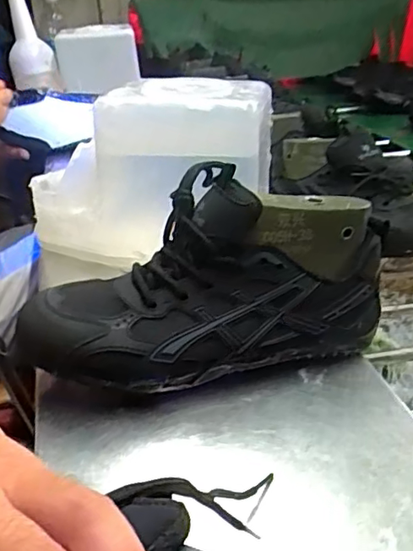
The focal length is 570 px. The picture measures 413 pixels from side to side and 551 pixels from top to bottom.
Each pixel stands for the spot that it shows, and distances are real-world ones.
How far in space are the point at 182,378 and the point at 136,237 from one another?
212 millimetres

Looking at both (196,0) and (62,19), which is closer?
(62,19)

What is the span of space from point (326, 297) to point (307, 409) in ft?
0.254

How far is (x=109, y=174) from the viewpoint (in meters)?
0.545

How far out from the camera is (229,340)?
1.258 ft

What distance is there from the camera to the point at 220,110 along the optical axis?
1.630 feet

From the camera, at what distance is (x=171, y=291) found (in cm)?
38.2

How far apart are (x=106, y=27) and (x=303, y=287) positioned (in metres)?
0.924

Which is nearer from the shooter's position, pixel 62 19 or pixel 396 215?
pixel 396 215

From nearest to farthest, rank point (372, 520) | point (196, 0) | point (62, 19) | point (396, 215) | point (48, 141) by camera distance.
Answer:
point (372, 520) < point (396, 215) < point (48, 141) < point (62, 19) < point (196, 0)

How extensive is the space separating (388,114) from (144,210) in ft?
3.154

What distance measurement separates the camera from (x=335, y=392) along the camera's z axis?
39.3cm

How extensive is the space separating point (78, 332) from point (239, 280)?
11.1 centimetres

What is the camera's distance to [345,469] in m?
0.331

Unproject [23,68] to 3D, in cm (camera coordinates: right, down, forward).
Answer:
(-36.7, -41.5, 115.5)

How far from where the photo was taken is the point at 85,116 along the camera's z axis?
36.74 inches

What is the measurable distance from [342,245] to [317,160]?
1.019 ft

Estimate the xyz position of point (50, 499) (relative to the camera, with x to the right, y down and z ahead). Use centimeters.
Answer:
(-4.7, 6.7, 16.9)

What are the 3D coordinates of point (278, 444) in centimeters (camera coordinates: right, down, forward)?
(4.5, 10.4, 35.1)

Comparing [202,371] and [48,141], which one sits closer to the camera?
[202,371]

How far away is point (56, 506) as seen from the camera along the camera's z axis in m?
0.167

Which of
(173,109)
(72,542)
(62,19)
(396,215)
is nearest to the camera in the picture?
(72,542)

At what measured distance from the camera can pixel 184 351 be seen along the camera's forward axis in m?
0.375
